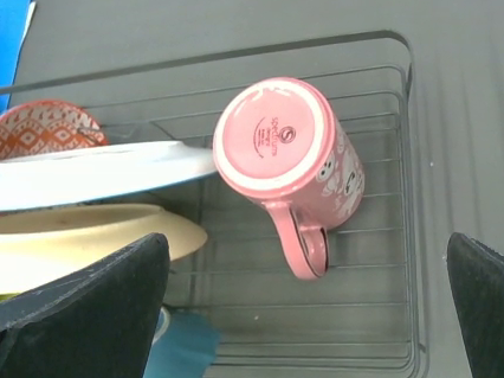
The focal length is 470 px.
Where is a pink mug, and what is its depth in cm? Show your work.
Pixel: (284, 152)
Opposite edges: (256, 203), (346, 135)
Size in the image = sqrt((346 - 256)^2 + (203 - 135)^2) = 113 px
Actual size ≈ 7.6 cm
Distance = focal length * actual size / size in the image = 470 * 7.6 / 113 = 31.6 cm
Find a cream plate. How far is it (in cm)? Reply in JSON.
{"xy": [18, 252], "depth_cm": 27.9}
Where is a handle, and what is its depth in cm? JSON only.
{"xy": [302, 238], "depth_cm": 32.8}
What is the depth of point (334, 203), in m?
0.345
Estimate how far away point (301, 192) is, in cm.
29.8
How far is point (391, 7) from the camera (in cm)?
48.3
